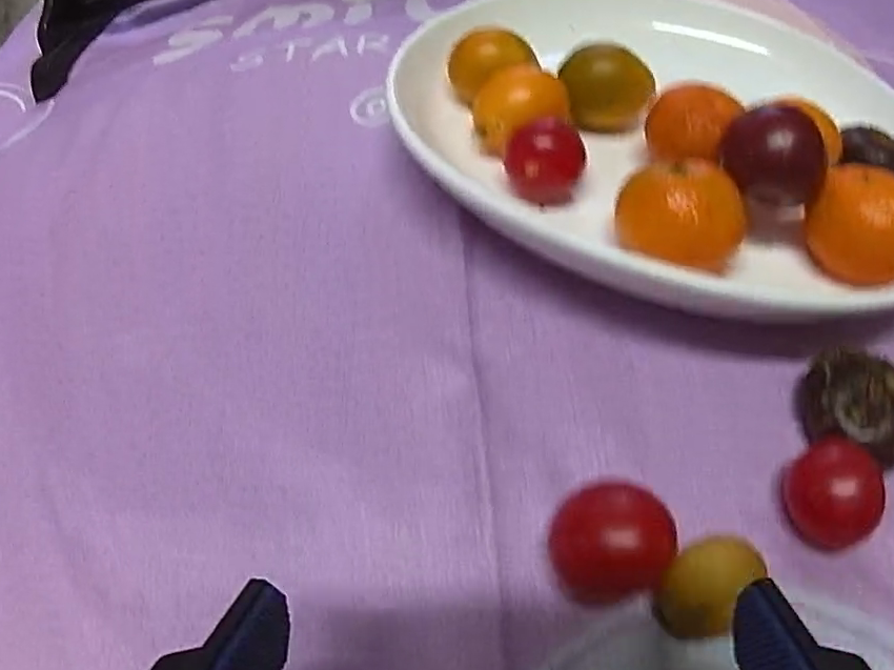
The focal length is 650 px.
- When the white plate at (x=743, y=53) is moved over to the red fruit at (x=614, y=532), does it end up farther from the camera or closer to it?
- closer
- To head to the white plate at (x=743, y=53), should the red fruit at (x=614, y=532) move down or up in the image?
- up
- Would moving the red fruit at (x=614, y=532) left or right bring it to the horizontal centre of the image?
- left
